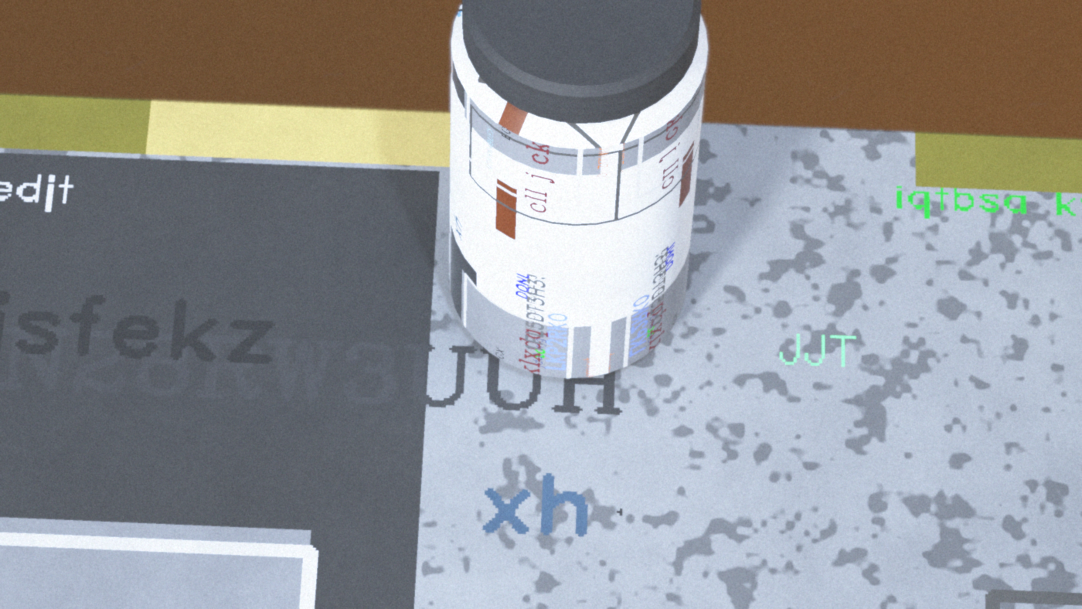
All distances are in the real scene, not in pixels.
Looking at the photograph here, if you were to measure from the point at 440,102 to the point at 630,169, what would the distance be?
0.985m

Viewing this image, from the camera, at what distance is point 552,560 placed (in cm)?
116.0

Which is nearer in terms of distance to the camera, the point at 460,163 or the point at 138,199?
the point at 460,163

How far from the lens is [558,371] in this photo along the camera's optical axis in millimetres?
1181

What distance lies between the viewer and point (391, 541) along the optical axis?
3.813 ft

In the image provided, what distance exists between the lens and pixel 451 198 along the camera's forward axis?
1160 mm

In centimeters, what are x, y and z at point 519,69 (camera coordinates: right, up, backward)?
(-0.5, 5.7, -108.4)

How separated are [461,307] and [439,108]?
90.5cm

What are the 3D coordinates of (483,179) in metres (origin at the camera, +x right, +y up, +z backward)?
(-0.015, 0.031, -1.125)

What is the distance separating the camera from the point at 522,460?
117.7 cm

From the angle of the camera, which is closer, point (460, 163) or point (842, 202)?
point (460, 163)

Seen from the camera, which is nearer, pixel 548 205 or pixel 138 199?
pixel 548 205

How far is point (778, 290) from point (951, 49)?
921 millimetres

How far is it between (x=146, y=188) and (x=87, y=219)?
0.019 meters

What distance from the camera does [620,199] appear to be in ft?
3.666

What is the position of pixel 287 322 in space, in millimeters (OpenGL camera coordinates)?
(-68, -5, -1199)

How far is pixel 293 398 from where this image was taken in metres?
1.185

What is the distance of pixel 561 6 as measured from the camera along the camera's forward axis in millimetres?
1095

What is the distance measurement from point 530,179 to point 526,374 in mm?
95

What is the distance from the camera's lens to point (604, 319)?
1.162 meters

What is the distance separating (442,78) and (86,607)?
96.8 centimetres
